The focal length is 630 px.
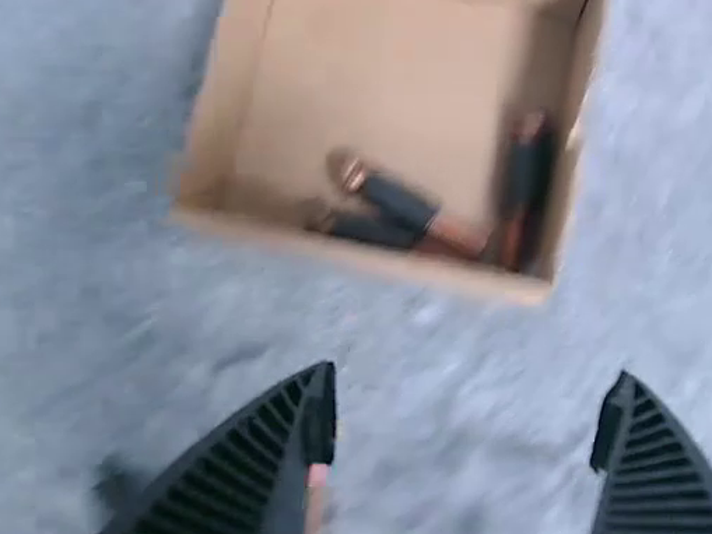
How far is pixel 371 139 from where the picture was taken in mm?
297

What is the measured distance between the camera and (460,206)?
28.8 cm

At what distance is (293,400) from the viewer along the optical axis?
116 millimetres

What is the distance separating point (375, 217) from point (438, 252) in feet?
0.11

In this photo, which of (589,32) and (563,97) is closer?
(589,32)

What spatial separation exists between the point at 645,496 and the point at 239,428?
0.06 metres

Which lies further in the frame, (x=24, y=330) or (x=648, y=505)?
(x=24, y=330)

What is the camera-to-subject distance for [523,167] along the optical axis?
274mm

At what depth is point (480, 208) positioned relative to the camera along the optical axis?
0.29 m

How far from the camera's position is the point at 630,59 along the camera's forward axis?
0.959 ft

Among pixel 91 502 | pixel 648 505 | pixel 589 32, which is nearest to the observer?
pixel 648 505

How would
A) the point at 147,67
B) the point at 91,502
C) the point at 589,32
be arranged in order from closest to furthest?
the point at 589,32, the point at 91,502, the point at 147,67

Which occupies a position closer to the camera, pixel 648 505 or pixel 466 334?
pixel 648 505

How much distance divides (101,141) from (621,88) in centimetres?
24.9

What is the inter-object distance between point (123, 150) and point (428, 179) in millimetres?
147

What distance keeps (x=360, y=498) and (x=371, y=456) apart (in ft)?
0.06

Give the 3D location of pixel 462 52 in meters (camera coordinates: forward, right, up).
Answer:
(0.298, 0.051, 0.102)

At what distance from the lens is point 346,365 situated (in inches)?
11.26

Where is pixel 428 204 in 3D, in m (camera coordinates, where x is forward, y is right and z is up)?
(0.276, 0.032, 0.027)

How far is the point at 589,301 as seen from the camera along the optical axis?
0.914 ft

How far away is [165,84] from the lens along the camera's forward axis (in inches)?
12.31

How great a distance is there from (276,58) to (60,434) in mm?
201

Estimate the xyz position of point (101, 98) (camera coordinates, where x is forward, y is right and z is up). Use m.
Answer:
(0.315, -0.124, 0.082)
